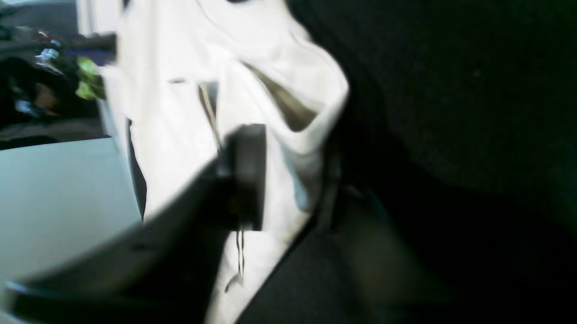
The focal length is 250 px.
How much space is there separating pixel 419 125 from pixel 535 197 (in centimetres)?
3.4

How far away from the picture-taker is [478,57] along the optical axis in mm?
65

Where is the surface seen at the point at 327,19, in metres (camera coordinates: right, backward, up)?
(0.015, -0.099, 0.057)

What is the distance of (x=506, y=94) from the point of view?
6.2 centimetres

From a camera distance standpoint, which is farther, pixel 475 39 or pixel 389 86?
pixel 389 86

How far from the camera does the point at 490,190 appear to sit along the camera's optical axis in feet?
0.22

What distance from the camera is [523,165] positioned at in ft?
0.20

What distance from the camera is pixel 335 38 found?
0.317 feet

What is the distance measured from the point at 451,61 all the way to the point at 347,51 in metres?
0.04

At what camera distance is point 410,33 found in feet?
0.25

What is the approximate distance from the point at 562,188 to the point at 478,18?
0.153 ft

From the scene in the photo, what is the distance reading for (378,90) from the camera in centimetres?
8.8

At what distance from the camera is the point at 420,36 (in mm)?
75

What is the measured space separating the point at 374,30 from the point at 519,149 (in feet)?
0.18

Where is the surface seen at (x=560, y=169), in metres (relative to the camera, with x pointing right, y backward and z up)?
(0.064, -0.057, -0.002)

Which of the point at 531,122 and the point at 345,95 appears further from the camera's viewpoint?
the point at 345,95

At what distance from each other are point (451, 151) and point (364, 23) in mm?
53

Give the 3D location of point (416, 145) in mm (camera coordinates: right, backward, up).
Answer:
(42, -82, 6)

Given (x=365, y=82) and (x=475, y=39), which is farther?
(x=365, y=82)

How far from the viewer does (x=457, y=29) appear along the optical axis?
0.220 ft
